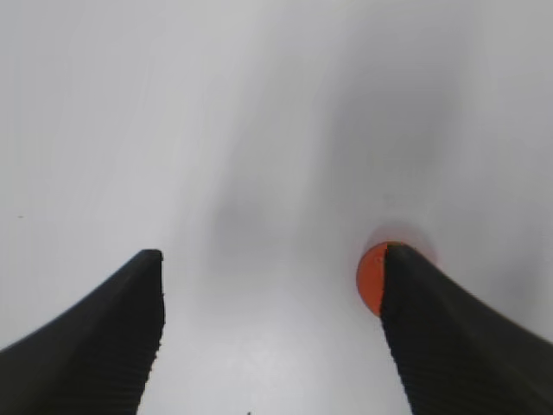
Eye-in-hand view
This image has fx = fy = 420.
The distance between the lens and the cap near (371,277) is 0.17 metres.
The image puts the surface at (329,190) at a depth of 0.17 metres.
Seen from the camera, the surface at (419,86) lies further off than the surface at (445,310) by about 0.09 metres.
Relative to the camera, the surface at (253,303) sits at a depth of 0.18 metres.
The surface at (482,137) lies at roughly 0.17 metres from the camera.
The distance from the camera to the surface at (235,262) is 0.18 metres.
